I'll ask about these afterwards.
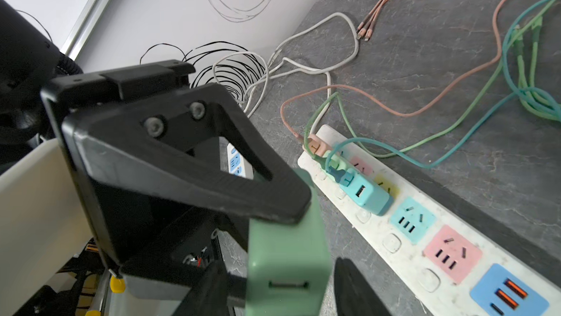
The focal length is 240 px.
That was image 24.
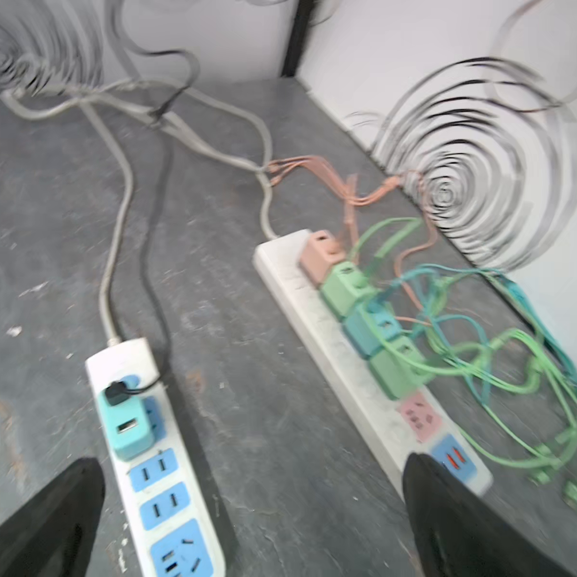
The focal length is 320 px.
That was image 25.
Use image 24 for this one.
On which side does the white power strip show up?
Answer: right
